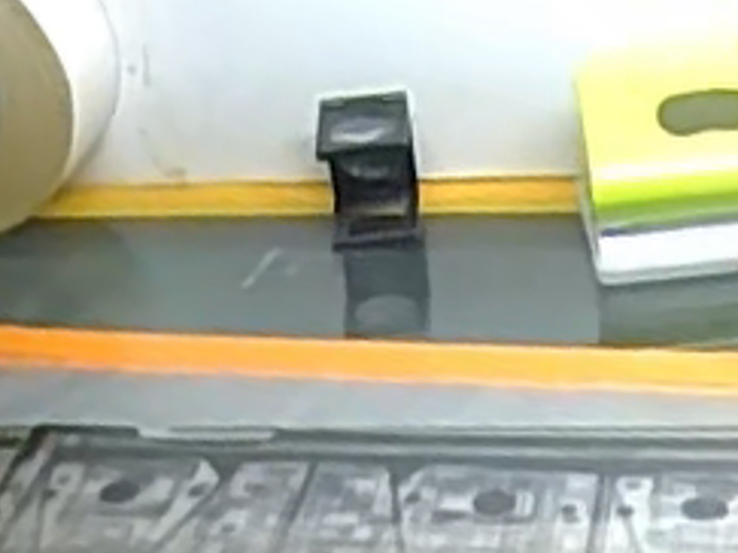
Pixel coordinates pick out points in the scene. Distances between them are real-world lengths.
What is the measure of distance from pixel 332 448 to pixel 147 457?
0.216 ft

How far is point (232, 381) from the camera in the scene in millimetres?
638

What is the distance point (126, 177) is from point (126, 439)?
22.0 cm

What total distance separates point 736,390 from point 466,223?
0.717ft

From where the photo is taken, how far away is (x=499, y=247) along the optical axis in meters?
0.771

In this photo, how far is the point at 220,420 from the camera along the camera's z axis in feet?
2.007

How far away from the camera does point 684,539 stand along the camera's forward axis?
0.515 metres

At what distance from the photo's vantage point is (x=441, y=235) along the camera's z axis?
2.565ft

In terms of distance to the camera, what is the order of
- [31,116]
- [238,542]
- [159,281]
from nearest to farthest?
[238,542] → [31,116] → [159,281]

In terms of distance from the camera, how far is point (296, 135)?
762 mm

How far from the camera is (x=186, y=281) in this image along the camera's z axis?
821mm

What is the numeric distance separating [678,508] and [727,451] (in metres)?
0.037

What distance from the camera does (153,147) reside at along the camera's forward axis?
2.593 ft

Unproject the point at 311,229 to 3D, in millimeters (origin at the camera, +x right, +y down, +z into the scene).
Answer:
(-27, -22, 789)

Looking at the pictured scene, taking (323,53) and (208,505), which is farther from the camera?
(323,53)

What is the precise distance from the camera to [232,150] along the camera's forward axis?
2.549 ft

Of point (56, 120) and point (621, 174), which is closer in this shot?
point (621, 174)

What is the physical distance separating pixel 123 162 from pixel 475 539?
33.3 centimetres

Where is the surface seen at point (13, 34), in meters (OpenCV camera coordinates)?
(-0.151, -0.103, 0.722)

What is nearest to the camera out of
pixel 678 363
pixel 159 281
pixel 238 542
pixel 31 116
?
pixel 238 542

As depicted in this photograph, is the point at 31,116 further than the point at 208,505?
Yes

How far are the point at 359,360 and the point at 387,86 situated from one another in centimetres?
16.2

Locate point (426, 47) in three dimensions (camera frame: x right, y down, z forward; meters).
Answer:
(0.026, -0.102, 0.750)
